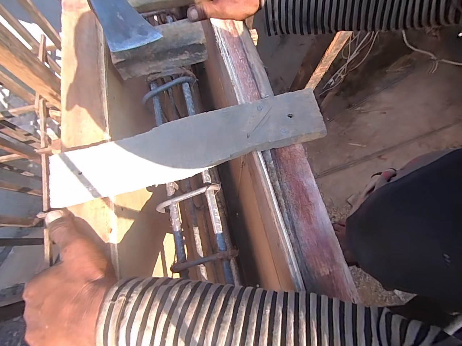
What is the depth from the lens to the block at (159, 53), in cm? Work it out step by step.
Opposite edges: (111, 60), (205, 38)
Real size across the line of sight ≈ 15.9 cm
Size in pixels = √((205 − 111)² + (60 − 38)²) = 97 px
Focal length ≈ 210 px
Distance = focal length × real size / size in pixels = 210 × 15.9 / 97 = 34.4 cm
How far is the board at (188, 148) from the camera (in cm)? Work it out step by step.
Opposite edges: (49, 186), (319, 109)
Real size across the line of sight ≈ 35.6 cm
Size in pixels = √((319 − 49)² + (186 − 109)²) = 281 px
Distance = focal length × real size / size in pixels = 210 × 35.6 / 281 = 26.6 cm
